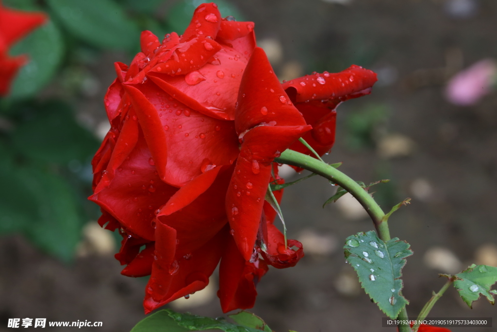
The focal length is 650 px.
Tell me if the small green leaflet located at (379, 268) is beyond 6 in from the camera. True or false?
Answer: True.
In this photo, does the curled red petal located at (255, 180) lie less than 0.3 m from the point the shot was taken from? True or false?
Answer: True.
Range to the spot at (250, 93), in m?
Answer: 0.220 m.
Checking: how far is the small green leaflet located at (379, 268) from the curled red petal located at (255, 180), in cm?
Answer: 5.3 cm.
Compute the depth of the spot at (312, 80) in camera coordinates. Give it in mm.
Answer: 240 mm.
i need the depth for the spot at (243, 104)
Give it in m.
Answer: 0.222 m.
